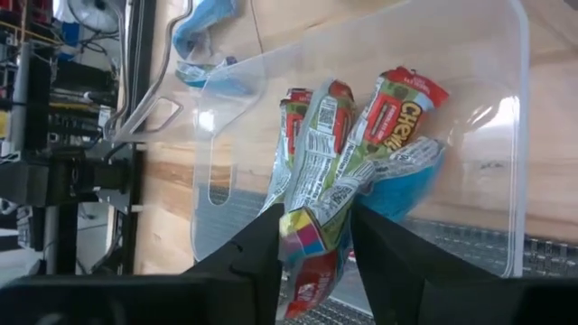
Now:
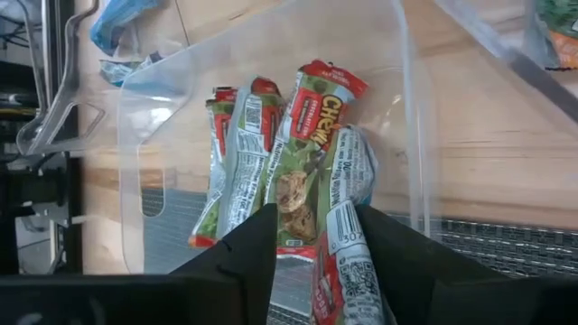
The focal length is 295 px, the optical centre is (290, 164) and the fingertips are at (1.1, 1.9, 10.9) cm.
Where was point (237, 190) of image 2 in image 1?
[302, 188]
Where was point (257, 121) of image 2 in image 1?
[330, 122]
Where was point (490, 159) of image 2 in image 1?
out of view
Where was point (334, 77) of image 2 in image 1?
[415, 84]
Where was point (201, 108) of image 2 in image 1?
[270, 109]
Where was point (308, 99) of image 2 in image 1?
[387, 104]
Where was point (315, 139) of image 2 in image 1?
[389, 144]
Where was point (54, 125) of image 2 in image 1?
[140, 116]
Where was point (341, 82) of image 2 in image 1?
[422, 90]
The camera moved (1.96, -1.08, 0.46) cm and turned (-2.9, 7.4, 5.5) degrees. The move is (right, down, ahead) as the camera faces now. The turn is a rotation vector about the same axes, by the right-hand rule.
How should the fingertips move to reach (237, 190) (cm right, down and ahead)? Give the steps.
In image 1: (302, 188)
Lens distortion: small
With the camera's turn undone = (302, 188) rotated by (2.9, -7.4, -5.5) degrees = (265, 174)
Shift in x = 265 - 237 = 28 px
Pixels from centre = 265 - 290 = -25 px
Depth = (focal length · move right - pixels from centre · move ahead) / shift = (295 · 1.96 - (-25) · 0.46) / 28 = (578.2 - (-11.5)) / 28 = 589.7 / 28 = 21.1 cm
Right of the camera = (x - centre x) · depth / focal length = (237 - 290) · 21.1 / 295 = -3.8 cm
Down from the camera = (y - centre y) · depth / focal length = (190 - 164) · 21.1 / 295 = 1.9 cm
From the fingertips = (right, down, depth) - fingertips = (-3.8, 1.9, 21.1) - (1.1, 1.9, 10.9) = (-4.9, 0.0, 10.2) cm
Is that point where the fingertips would close? no
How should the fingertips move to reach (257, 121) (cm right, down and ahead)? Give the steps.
In image 1: (330, 122)
Lens distortion: small
With the camera's turn undone = (330, 122) rotated by (2.9, -7.4, -5.5) degrees = (287, 105)
Shift in x = 287 - 257 = 30 px
Pixels from centre = 287 - 290 = -3 px
Depth = (focal length · move right - pixels from centre · move ahead) / shift = (295 · 1.96 - (-3) · 0.46) / 30 = (578.2 - (-1.38)) / 30 = 579.58 / 30 = 19.3 cm
Right of the camera = (x - centre x) · depth / focal length = (257 - 290) · 19.3 / 295 = -2.2 cm
Down from the camera = (y - centre y) · depth / focal length = (121 - 164) · 19.3 / 295 = -2.8 cm
From the fingertips = (right, down, depth) - fingertips = (-2.2, -2.8, 19.3) - (1.1, 1.9, 10.9) = (-3.3, -4.7, 8.4) cm
Is that point where the fingertips would close? no
